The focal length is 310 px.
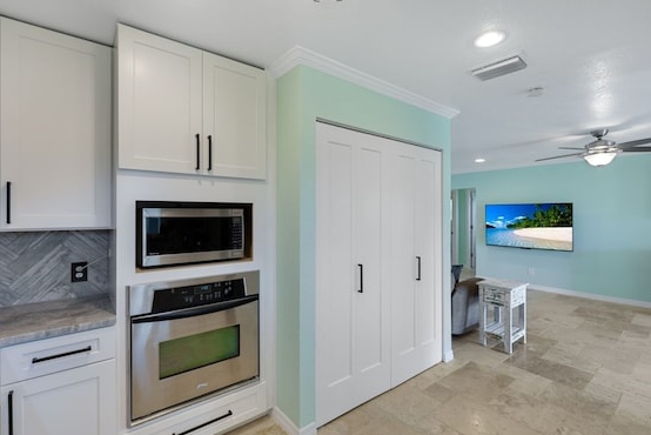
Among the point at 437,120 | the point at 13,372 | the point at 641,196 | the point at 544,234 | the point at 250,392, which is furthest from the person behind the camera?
the point at 544,234

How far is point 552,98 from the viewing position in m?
2.72

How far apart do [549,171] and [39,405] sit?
7.24 m

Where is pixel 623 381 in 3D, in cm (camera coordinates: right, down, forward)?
(265, 146, 277)

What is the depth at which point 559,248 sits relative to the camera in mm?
5622

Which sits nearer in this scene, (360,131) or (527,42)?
(527,42)

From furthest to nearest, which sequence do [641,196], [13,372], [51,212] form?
[641,196], [51,212], [13,372]

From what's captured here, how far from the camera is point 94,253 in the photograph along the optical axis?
2.14m

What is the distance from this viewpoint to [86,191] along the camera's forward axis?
73.7 inches

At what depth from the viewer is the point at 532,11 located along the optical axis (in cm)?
155

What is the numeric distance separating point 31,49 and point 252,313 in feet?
6.36

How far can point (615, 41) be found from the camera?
1812mm

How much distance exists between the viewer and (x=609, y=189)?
5.18 m

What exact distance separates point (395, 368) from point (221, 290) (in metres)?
1.61

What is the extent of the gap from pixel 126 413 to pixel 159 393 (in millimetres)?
171

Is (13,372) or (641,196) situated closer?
(13,372)

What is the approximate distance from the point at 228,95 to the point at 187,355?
64.9 inches

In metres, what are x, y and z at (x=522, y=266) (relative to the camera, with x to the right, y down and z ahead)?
(3.93, 0.97, 6.21)

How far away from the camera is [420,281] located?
2.83 metres

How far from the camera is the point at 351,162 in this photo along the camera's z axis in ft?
7.58

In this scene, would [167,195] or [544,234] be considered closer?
[167,195]

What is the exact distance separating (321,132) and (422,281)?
164 cm

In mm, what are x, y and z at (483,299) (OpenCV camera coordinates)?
(1834, 944, 3620)
